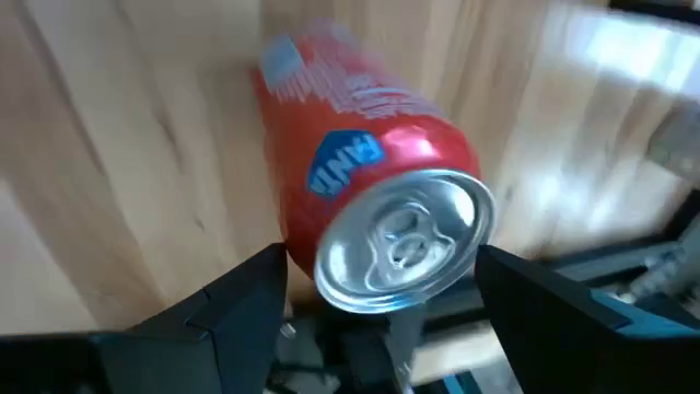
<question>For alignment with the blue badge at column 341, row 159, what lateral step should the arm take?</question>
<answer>1.4cm left, more or less.</answer>
